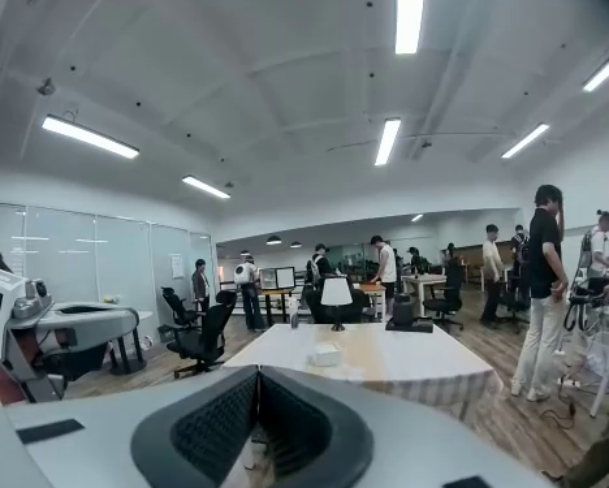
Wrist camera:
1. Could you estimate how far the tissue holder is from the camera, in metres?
approximately 0.79 m
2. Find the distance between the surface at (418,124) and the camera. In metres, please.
approximately 3.22 m
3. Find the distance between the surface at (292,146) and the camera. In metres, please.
approximately 3.95 m
